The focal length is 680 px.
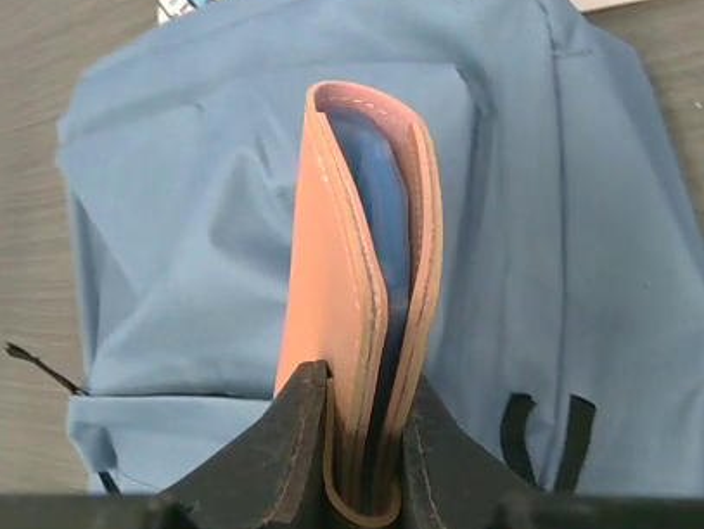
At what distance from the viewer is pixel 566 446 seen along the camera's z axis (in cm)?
21.7

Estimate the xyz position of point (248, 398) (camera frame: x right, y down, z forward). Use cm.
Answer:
(-4.2, 5.4, 27.2)

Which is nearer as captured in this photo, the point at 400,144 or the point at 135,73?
the point at 400,144

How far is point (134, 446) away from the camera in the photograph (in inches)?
13.14

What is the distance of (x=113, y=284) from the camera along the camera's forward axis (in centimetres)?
34.8

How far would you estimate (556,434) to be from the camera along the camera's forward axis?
231 mm

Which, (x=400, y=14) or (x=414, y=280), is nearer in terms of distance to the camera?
(x=414, y=280)

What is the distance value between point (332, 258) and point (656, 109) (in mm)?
187

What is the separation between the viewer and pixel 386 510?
0.115 m

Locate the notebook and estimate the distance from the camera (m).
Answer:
[360, 289], 0.104 m

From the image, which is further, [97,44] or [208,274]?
[97,44]

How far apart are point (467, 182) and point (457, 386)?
7.4 centimetres

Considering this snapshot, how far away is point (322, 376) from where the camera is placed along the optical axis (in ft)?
0.450

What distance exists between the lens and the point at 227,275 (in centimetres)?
26.6

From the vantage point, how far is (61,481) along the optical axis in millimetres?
505

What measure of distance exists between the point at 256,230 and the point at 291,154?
0.104 feet

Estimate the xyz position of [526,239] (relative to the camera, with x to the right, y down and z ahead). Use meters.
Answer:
(0.063, -0.009, 0.241)

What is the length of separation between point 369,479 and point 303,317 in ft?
0.175
